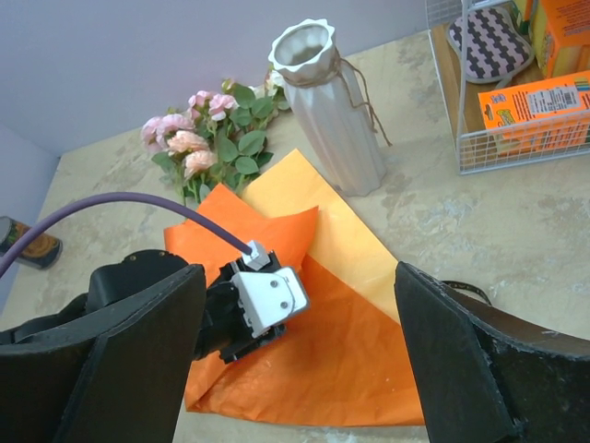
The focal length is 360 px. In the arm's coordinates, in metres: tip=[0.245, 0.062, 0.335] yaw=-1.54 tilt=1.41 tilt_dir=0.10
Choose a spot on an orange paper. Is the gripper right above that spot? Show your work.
Orange paper: pixel (338, 369)
Spot straight below the gripper: (412, 373)
Error right in the image ≈ -0.084 m
Error up in the image ≈ 0.010 m
Image right, in the arm's axes = (cos(yaw), sin(yaw)) = (cos(-1.54), sin(-1.54)) = (0.031, -1.000)
Image up, in the arm's axes = (-sin(yaw), cos(yaw)) = (1.000, 0.031)
Move = error right × image right + error up × image up = -0.084 × (0.031, -1.000) + 0.010 × (1.000, 0.031) = (0.007, 0.084) m
New position = tip + move = (0.245, 0.062) + (0.007, 0.084) = (0.252, 0.146) m
Distance to move = √(0.007² + 0.084²) = 0.084 m
Lined up (within 0.02 m)? 0.084 ≥ 0.02, so no
